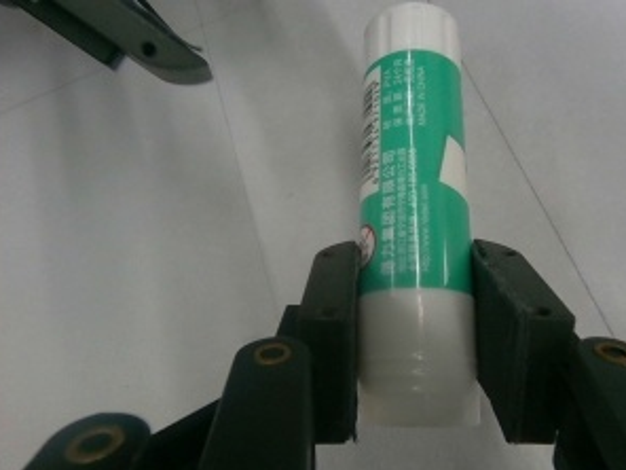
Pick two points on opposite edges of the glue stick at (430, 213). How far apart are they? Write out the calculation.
Actual size: about 1.9 cm
Opposite edges: (362, 213), (468, 213)
Size in the image = 468 - 362 = 106 px
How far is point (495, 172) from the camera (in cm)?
15.2
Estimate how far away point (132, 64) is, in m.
0.200
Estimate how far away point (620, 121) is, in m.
0.150
